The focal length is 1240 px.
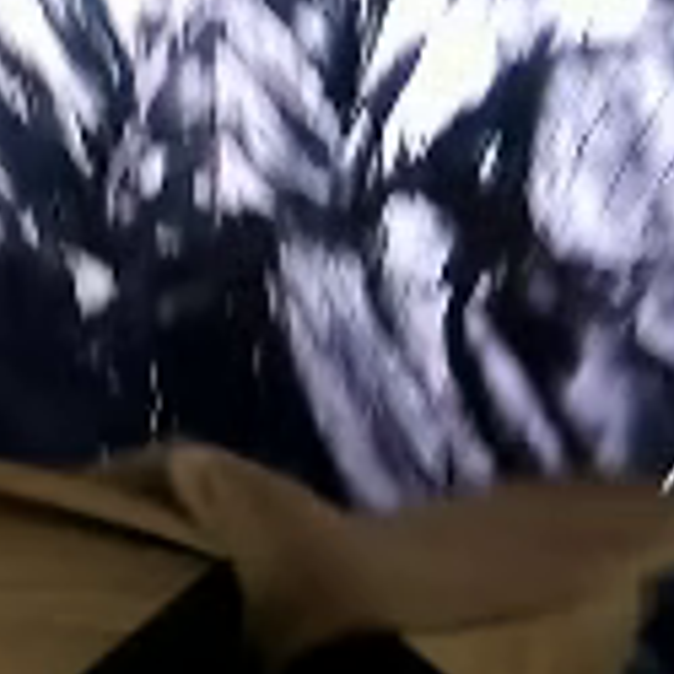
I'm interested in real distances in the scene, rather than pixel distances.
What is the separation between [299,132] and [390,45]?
44 mm

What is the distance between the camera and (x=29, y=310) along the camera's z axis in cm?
48.3

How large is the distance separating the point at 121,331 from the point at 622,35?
20.9 centimetres

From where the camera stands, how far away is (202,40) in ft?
1.521

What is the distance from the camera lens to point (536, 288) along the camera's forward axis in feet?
1.473

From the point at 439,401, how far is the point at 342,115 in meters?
0.110

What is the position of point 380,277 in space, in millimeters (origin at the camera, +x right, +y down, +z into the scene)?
(16, -22, 459)

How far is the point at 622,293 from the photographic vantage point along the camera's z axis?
44.4 centimetres

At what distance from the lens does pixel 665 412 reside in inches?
17.54

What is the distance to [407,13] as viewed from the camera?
1.481 ft

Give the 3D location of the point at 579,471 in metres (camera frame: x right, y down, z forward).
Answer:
(0.087, 0.049, 0.453)

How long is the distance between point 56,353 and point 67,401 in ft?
0.065

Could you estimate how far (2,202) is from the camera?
0.480 meters

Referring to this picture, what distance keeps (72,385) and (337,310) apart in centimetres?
11.0

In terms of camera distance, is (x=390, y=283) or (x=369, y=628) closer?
(x=369, y=628)

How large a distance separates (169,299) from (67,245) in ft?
0.151

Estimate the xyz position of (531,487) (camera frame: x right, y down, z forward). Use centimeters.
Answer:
(7.1, 5.5, 45.6)

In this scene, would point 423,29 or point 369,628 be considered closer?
point 369,628

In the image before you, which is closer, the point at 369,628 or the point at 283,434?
the point at 369,628

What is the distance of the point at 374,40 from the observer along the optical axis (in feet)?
1.487

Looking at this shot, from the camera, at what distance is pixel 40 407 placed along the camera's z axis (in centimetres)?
48.5
